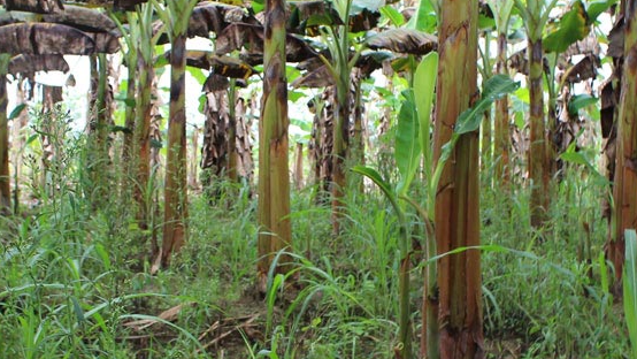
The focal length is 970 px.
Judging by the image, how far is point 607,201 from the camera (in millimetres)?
6711

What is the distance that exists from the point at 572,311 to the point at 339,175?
5.30m

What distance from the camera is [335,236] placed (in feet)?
23.3

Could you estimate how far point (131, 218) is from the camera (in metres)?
4.64

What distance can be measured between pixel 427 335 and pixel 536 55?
258 inches

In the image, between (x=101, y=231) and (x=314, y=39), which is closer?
(x=101, y=231)

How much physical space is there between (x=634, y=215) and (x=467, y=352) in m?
1.94

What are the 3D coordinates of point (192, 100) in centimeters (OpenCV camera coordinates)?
(-410, -257, 3193)

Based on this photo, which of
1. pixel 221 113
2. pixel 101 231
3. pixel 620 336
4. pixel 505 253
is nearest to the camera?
pixel 101 231

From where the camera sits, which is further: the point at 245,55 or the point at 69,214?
the point at 245,55

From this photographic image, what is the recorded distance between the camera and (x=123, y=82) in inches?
1227

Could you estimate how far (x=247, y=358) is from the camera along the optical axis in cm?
494

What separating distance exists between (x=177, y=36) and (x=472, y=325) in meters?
5.55

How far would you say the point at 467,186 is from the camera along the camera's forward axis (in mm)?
4149

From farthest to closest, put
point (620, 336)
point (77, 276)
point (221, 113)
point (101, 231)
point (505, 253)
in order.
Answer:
point (221, 113) → point (505, 253) → point (620, 336) → point (101, 231) → point (77, 276)

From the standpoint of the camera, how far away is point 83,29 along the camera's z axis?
1328 centimetres

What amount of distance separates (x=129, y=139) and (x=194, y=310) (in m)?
1.09

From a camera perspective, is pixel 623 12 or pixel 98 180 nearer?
pixel 98 180

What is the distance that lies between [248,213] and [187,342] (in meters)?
3.22

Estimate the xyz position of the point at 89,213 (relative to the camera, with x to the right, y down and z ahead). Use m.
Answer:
(-0.87, 0.13, 3.71)

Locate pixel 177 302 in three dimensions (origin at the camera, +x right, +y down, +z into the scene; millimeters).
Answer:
(-820, 715, 5686)

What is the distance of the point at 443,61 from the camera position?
4.13m

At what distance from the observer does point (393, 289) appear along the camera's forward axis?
5453 mm
